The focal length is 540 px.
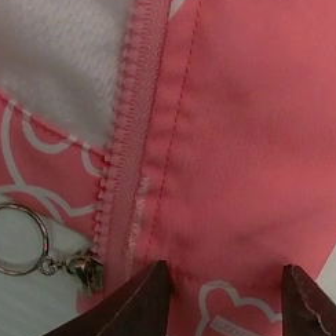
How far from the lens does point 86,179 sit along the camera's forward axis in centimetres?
15.4

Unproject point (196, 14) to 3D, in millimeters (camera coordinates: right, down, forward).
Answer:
(7, -37, 133)

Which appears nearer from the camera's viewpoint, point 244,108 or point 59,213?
point 244,108

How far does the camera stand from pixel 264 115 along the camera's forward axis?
0.445ft

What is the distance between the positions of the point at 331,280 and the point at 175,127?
0.071 m

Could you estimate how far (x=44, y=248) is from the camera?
163 mm

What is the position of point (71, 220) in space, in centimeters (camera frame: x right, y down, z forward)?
(-2.7, 1.5, 15.8)

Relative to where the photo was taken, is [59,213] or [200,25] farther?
[59,213]

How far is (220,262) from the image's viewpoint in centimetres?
14.5

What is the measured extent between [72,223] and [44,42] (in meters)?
0.050

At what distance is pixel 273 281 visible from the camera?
0.484ft

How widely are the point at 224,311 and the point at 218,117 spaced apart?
0.181ft

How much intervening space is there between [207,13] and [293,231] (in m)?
0.060

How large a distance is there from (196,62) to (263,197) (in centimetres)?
3.8

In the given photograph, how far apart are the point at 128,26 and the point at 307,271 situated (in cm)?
8.2

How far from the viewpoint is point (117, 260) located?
0.154m

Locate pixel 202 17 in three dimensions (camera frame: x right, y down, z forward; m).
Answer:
(0.009, -0.036, 0.133)

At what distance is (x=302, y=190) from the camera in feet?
0.459

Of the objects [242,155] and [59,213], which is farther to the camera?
[59,213]

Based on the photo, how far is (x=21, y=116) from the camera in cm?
15.2

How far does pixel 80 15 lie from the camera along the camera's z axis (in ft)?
0.480
